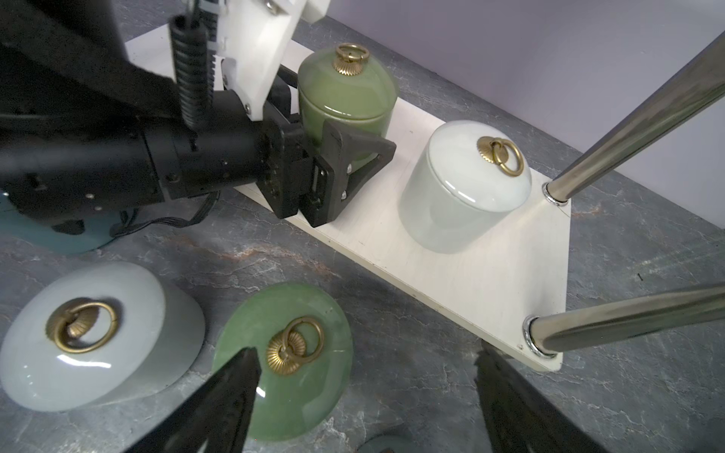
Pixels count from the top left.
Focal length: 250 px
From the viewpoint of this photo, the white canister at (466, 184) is 15.8 cm away.
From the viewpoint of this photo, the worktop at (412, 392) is 22.9 cm away.
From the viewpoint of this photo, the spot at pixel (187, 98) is 11.0 cm away.
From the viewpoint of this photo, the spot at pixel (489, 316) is 20.7 cm away.
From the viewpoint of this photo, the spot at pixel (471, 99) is 45.9 cm away.
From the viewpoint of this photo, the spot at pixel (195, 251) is 24.9 cm away.
